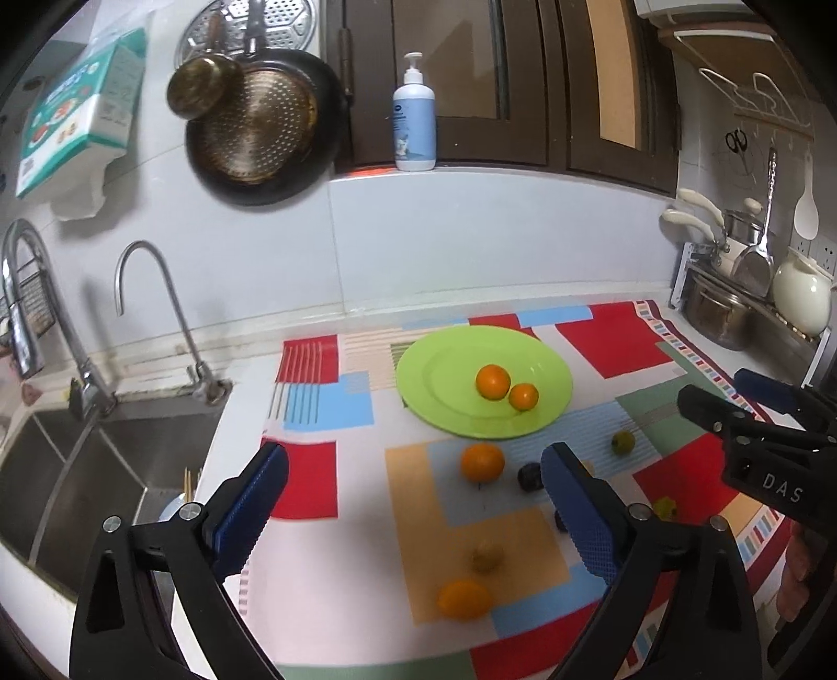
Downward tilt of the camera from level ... 32 deg
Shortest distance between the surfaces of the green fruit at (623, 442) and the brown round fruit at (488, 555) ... 16.5 centimeters
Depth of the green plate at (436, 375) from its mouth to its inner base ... 1.5 centimeters
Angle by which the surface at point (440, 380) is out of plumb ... 85 deg
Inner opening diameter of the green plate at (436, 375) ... 19.2 centimeters
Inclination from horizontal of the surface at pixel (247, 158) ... 85 deg
